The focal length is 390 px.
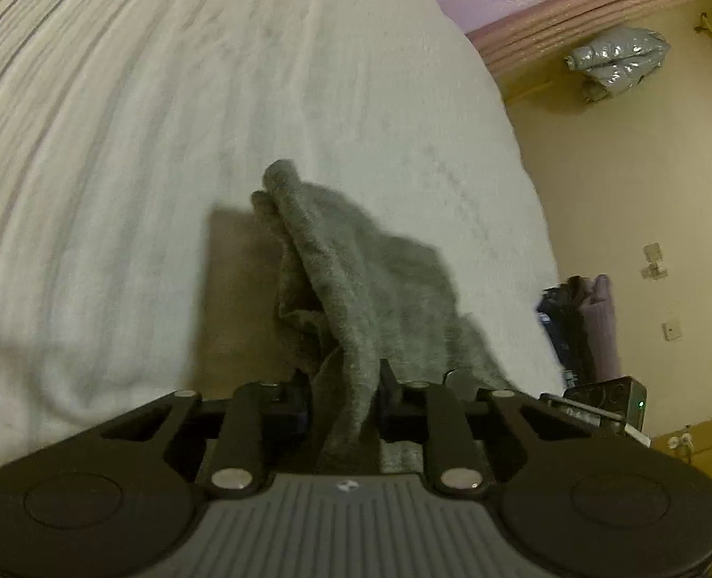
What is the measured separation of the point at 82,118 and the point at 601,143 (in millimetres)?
2505

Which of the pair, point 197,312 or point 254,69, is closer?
point 197,312

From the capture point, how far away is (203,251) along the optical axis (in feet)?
0.551

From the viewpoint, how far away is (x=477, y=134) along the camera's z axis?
0.765 m

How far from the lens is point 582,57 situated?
1.605m

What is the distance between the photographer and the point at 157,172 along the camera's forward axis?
0.510 ft

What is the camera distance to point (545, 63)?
183.4 centimetres

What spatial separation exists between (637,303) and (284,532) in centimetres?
216.6

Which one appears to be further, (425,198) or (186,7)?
(425,198)

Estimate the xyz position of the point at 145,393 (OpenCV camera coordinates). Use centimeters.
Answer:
(-7.7, 4.0, 12.6)

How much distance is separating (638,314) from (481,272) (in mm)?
1718

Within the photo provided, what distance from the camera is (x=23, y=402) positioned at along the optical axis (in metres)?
0.086

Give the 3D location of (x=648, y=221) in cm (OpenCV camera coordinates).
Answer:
(158.6, -34.4, 166.2)

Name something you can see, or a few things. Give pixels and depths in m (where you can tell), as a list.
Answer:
- grey garment (354, 272)
- striped bedspread (144, 146): 0.151 m

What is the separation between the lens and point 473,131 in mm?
728

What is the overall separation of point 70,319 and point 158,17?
186mm

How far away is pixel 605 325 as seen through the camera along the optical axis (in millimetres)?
756

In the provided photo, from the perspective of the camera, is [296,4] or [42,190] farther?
[296,4]
